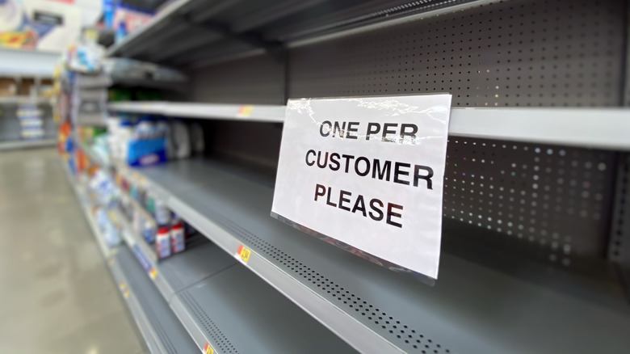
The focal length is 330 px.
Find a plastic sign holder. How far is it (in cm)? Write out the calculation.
Pixel: (367, 176)
Edge pixels: (289, 100), (439, 246)
Span in pixels = √((439 - 289)² + (246 - 100)²) = 209 px
True span ≈ 30.0 cm
Depth = focal length × true span / span in pixels = 330 × 30.0 / 209 = 47.4 cm
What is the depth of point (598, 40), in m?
0.516
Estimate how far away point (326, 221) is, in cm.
50.8
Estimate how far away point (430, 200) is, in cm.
41.9
